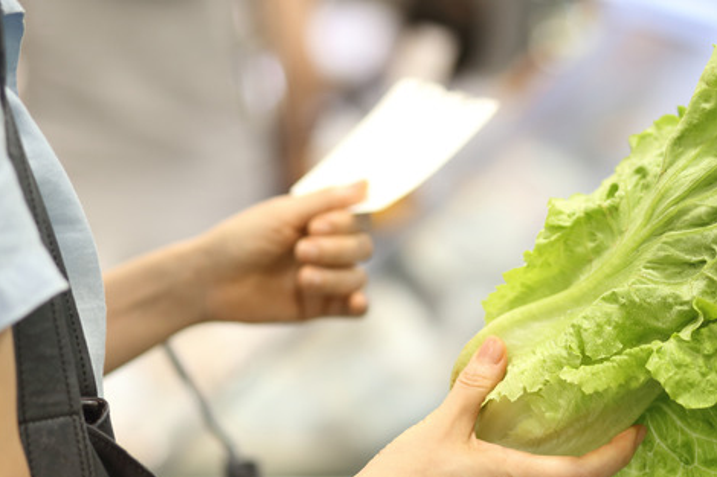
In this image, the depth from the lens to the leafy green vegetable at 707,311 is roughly 75 centimeters.
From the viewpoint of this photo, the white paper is 100 centimeters away.
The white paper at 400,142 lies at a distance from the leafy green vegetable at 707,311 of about 34 centimeters.
